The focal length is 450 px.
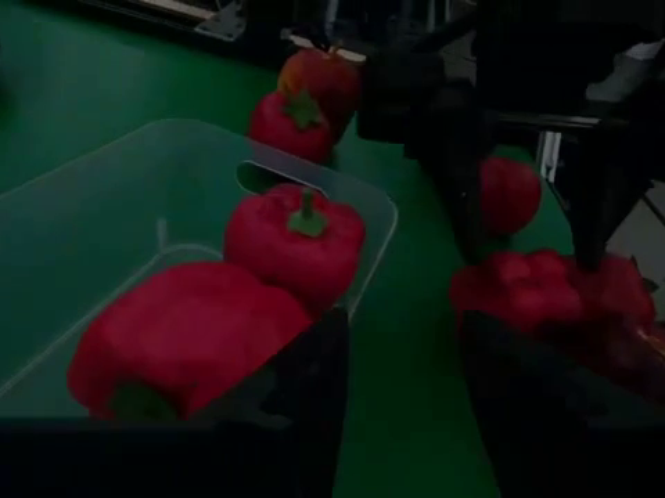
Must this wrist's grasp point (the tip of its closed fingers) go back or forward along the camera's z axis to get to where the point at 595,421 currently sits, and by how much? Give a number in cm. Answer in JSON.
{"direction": "back", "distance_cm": 5.4}

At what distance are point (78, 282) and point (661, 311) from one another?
2118mm

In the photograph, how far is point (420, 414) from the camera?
236mm

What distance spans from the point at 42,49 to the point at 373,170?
13.93 inches

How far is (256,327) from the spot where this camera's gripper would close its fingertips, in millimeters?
72

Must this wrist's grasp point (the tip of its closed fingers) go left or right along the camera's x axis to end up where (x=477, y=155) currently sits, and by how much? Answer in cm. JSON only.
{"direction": "right", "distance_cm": 5.4}

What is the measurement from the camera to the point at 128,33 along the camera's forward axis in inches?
21.71

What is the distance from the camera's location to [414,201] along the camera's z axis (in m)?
0.404

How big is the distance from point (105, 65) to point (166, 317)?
0.415m

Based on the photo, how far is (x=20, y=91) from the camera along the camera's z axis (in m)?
0.400

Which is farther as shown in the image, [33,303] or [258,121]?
[258,121]

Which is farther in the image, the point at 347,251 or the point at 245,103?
the point at 245,103

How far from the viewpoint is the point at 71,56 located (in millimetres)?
475

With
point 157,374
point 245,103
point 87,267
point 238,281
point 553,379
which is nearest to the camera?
point 553,379

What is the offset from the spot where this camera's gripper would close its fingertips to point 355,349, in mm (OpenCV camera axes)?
(-5, 39, 154)

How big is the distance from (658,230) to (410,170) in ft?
8.317

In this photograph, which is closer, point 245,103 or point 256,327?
point 256,327

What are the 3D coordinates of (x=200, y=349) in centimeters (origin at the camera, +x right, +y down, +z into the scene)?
(-4.3, 3.3, 15.2)

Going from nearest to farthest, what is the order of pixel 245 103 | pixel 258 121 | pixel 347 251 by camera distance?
pixel 347 251 < pixel 258 121 < pixel 245 103

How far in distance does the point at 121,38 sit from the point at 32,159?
276mm

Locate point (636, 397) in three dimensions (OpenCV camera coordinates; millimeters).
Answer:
(43, 21, 60)

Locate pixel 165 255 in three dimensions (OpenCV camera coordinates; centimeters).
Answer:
(-10.1, 0.4, 28.3)

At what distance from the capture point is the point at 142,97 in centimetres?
44.0

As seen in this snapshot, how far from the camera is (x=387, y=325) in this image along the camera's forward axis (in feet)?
0.923

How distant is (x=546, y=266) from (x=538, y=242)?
0.176m

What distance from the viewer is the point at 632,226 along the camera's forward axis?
2281 millimetres

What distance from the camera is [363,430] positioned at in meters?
0.223
